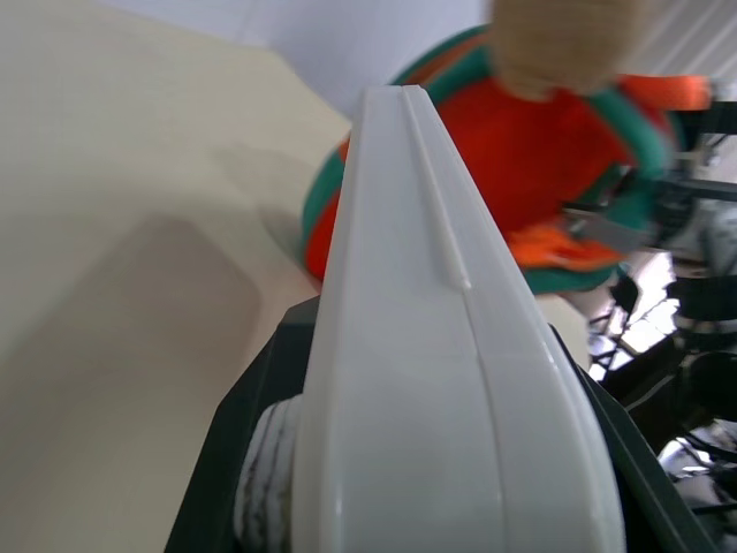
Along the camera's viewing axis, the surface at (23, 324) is 186 millimetres out.
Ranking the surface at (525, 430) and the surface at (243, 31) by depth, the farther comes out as the surface at (243, 31).
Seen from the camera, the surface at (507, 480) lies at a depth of 60 millimetres.
